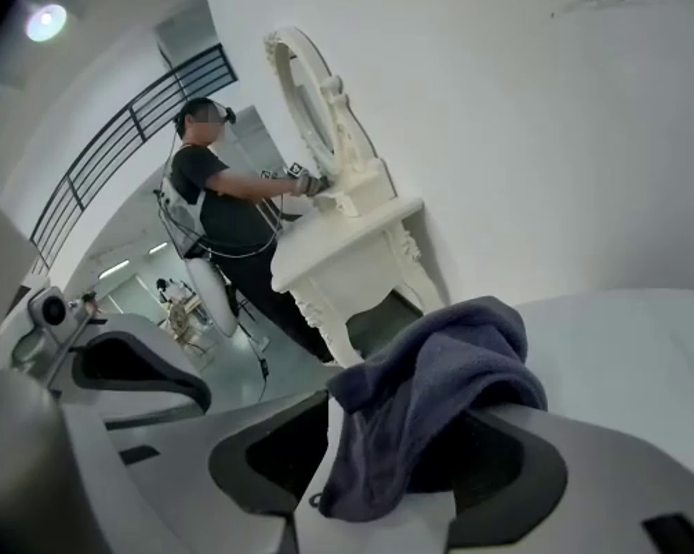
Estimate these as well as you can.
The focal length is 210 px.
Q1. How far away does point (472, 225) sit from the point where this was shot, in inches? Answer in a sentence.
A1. Seen from the camera, point (472, 225) lies at a depth of 15.6 in.

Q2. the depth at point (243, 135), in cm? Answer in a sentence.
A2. The camera is separated from point (243, 135) by 337.1 cm.

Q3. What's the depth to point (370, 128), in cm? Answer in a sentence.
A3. Along the camera's viewing axis, point (370, 128) is 52.5 cm out.

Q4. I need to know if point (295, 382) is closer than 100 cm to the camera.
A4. no

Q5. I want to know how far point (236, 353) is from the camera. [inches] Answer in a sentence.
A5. The distance from the camera to point (236, 353) is 87.0 in.

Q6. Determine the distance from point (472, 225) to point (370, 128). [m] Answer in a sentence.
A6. A string stretched from point (472, 225) to point (370, 128) would measure 0.392 m.

